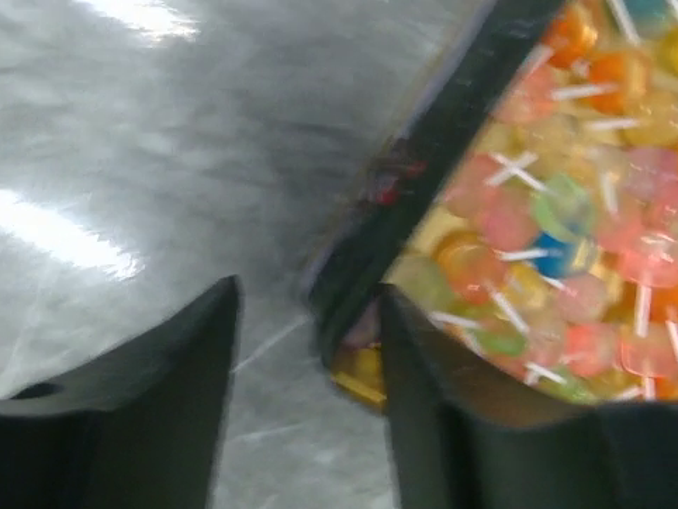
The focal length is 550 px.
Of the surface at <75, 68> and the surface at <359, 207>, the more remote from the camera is the surface at <359, 207>.
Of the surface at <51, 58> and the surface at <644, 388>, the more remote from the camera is the surface at <644, 388>.
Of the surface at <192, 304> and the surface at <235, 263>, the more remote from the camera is the surface at <235, 263>.
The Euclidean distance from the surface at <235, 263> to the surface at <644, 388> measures 171mm.
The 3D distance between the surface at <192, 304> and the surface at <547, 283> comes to 142mm.
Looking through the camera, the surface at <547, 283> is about 210mm away.
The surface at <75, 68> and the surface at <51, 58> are 7mm apart.
